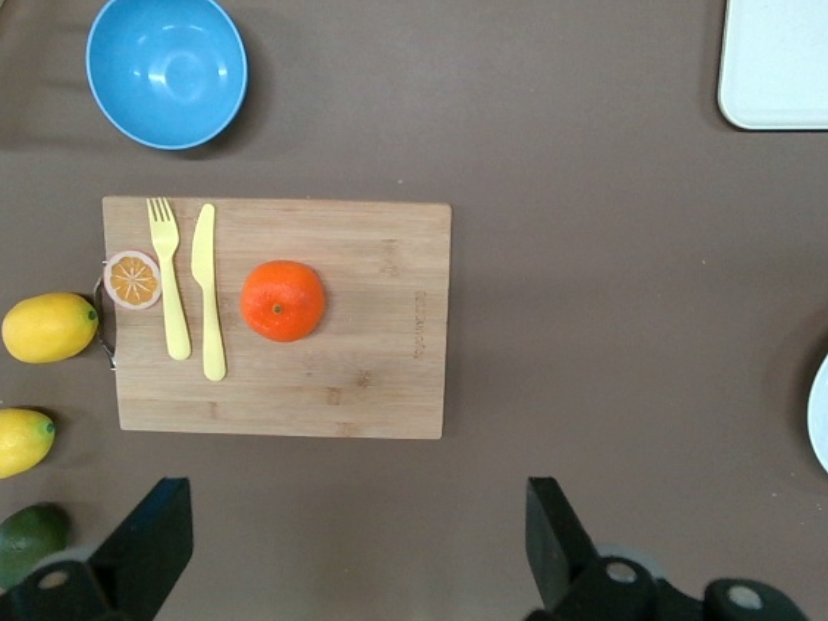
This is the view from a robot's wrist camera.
Would a sideways shift to the camera's left take the gripper away from or toward the orange @ (282, 291)?
=> toward
Which image half, left or right, should the arm drop a lid in so it shares a side with the orange @ (282, 291)?
=> left
